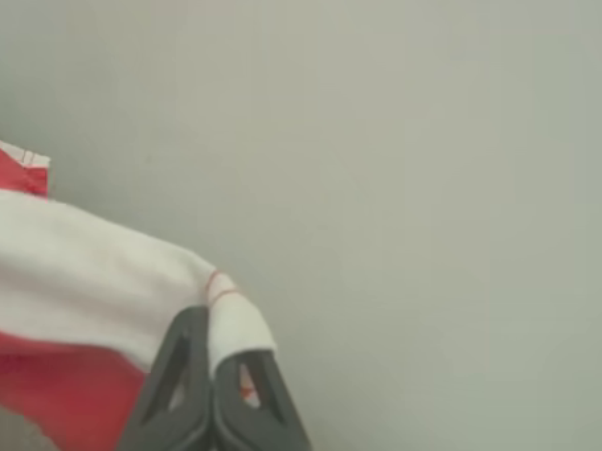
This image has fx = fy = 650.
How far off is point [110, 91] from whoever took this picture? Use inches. ~18.9in
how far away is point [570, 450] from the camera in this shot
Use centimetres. ~43.9cm
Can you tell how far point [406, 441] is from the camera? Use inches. ~18.8in
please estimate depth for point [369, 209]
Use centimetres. ~44.1cm
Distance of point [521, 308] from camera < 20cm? No
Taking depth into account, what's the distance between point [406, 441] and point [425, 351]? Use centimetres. ~7.7cm
